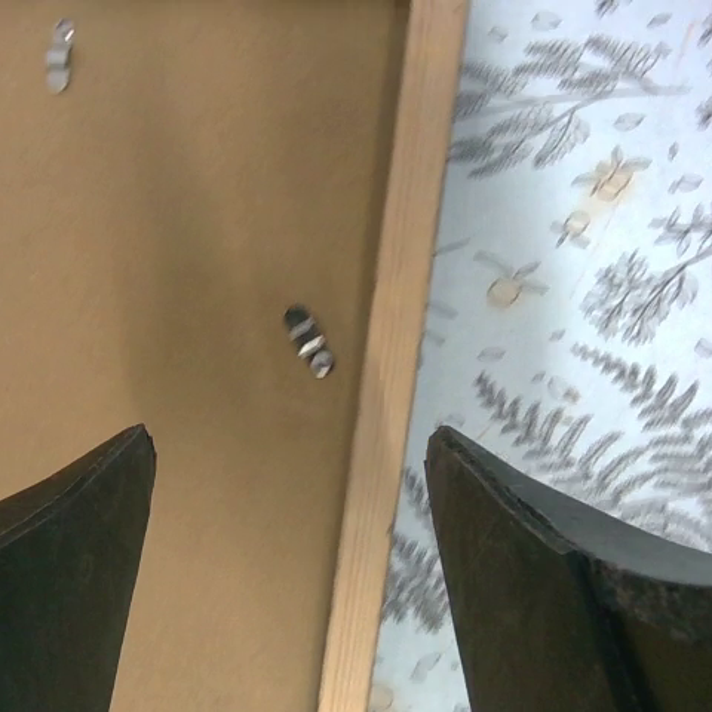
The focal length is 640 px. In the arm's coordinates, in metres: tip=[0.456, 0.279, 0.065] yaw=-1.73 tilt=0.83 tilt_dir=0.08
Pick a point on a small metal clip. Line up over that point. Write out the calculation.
Small metal clip: pixel (64, 33)
Spot straight below the gripper: (332, 408)
Gap right in the picture ≈ -0.086 m
Gap up in the picture ≈ 0.122 m
Picture right, in the arm's axes = (cos(yaw), sin(yaw)) = (cos(-1.73), sin(-1.73)) = (-0.159, -0.987)
Picture up, in the arm's axes = (-sin(yaw), cos(yaw)) = (0.987, -0.159)
Move = gap right × picture right + gap up × picture up = -0.086 × (-0.159, -0.987) + 0.122 × (0.987, -0.159) = (0.134, 0.065) m
New position = tip + move = (0.456, 0.279) + (0.134, 0.065) = (0.590, 0.344) m
Distance to move = √(0.134² + 0.065²) = 0.149 m
Lined up already (within 0.02 m)? 0.149 ≥ 0.02, so no
